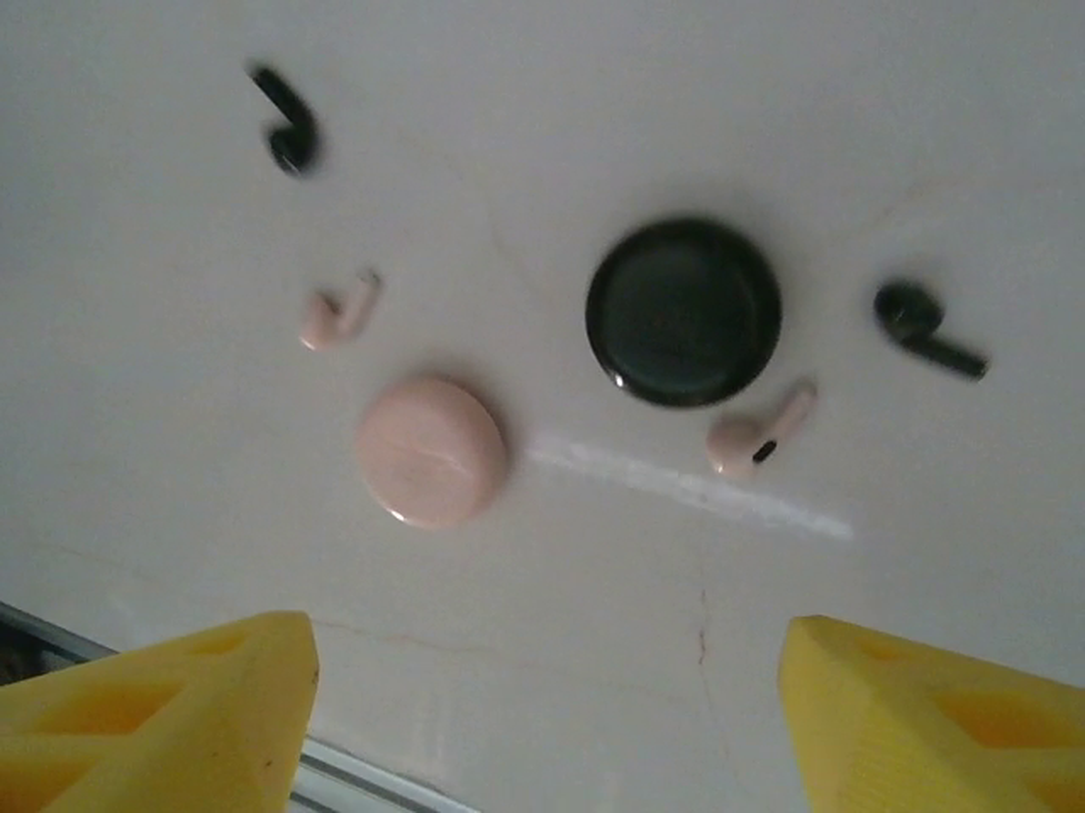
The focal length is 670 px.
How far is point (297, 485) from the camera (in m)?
0.251
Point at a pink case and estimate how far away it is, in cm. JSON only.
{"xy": [431, 449], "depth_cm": 20.5}
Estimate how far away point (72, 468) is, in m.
0.294
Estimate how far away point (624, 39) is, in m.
0.164
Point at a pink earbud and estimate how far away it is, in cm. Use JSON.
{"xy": [758, 431], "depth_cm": 18.0}
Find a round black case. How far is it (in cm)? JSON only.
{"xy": [684, 310], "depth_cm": 16.6}
